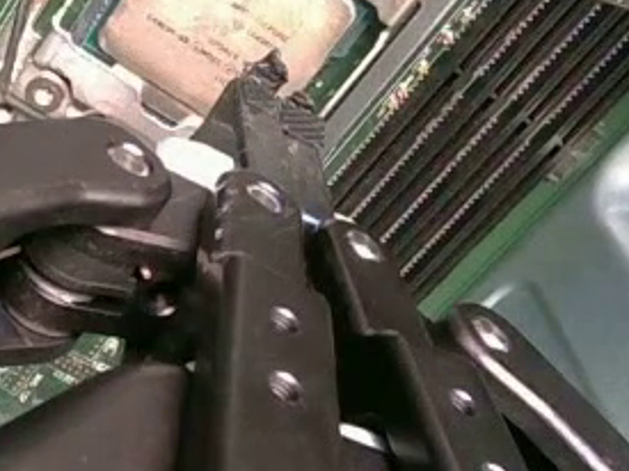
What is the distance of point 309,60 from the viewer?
191 mm

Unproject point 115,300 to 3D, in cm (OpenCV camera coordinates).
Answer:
(-2.5, 0.8, 11.2)

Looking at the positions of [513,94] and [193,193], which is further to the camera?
[513,94]

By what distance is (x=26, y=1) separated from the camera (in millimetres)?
183

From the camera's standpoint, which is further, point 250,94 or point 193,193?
point 250,94

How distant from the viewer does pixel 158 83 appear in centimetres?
19.3

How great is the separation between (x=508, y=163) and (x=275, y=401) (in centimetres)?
14.5

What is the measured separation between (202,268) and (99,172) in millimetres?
17

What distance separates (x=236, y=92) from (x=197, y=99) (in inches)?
1.64

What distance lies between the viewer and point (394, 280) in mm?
124

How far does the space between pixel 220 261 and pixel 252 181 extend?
2.6 centimetres

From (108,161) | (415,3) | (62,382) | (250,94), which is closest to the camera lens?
(108,161)

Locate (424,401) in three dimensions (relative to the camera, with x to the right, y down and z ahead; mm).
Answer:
(11, 17, 96)

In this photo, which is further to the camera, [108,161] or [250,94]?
[250,94]

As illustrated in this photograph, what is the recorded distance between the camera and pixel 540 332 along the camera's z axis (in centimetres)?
20.8

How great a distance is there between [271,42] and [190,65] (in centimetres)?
1.8

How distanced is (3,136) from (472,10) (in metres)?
0.124

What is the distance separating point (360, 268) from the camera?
122 mm

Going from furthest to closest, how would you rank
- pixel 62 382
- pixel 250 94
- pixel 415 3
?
pixel 62 382, pixel 415 3, pixel 250 94

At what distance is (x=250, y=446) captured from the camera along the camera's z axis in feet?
0.243

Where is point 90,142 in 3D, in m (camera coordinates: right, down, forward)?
(-0.027, -0.011, 0.108)

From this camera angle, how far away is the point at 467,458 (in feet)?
0.295

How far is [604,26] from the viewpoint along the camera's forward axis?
0.198 m
